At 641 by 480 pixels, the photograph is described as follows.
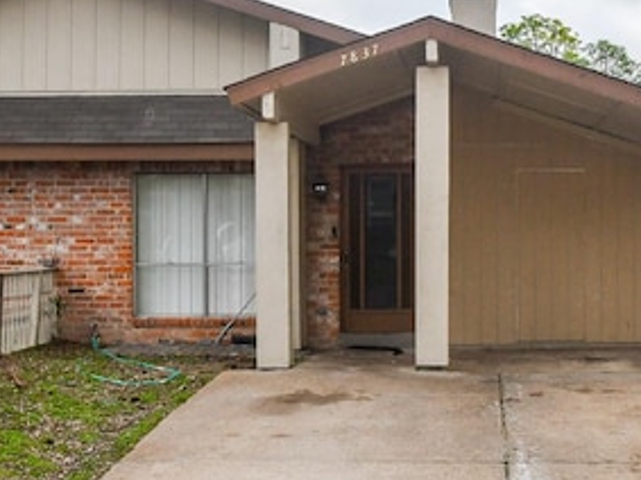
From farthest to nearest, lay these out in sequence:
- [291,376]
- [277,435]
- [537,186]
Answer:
[537,186]
[291,376]
[277,435]

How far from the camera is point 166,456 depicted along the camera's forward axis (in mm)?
7304

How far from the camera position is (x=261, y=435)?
306 inches

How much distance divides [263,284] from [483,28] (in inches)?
197

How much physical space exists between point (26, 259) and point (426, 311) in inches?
208

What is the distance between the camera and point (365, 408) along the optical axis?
8.46 metres

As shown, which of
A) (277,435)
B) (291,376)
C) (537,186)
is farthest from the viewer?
(537,186)

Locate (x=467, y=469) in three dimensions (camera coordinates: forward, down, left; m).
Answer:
(6.69, 1.52, -0.98)

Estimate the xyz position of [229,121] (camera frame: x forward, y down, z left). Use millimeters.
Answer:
(11841, -1377, 1023)

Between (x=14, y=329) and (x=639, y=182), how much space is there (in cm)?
722

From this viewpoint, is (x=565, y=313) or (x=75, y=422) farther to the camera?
(x=565, y=313)

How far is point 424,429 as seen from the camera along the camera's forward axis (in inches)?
305

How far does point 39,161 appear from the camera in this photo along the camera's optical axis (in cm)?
1231

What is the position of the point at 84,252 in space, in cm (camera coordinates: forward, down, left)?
(1238, 13, 272)

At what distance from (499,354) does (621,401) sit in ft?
8.99

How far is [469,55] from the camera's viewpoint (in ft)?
31.2

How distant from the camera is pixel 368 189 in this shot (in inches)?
477

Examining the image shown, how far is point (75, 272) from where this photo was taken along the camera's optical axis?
12.4 meters

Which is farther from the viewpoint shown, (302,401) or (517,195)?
(517,195)

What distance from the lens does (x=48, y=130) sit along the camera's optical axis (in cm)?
1213

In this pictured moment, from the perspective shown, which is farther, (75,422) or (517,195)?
(517,195)

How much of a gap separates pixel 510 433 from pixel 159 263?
5.92m

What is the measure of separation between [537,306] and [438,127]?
3233 mm
